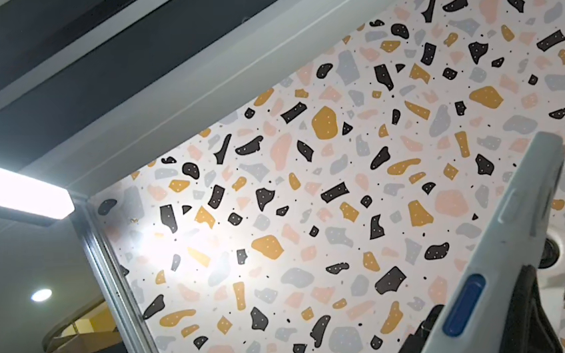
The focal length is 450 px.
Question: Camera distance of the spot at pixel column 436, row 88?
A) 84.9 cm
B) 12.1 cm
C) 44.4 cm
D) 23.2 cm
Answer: A

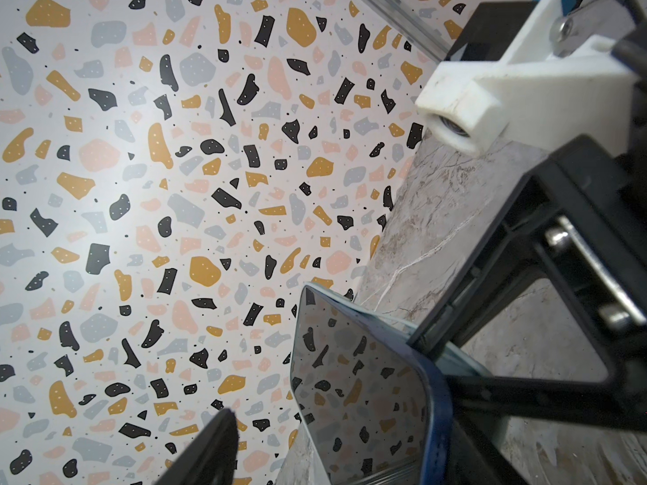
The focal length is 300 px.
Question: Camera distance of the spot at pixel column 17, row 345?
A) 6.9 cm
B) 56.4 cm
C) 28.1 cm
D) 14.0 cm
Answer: B

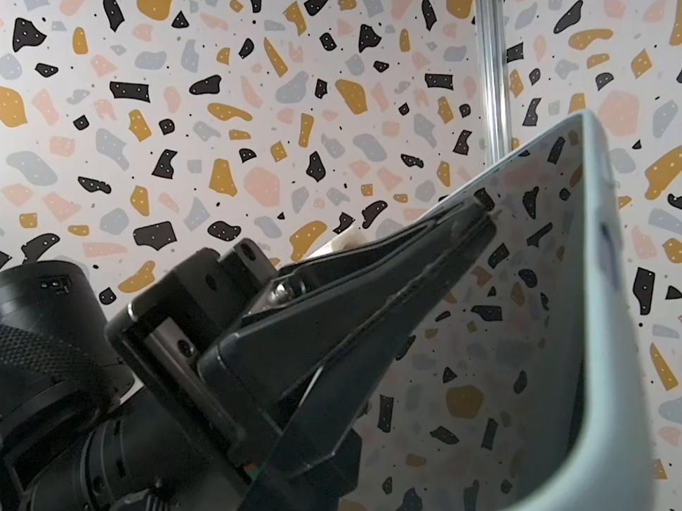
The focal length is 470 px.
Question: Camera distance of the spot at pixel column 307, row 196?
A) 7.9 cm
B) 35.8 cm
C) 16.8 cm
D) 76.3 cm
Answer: D

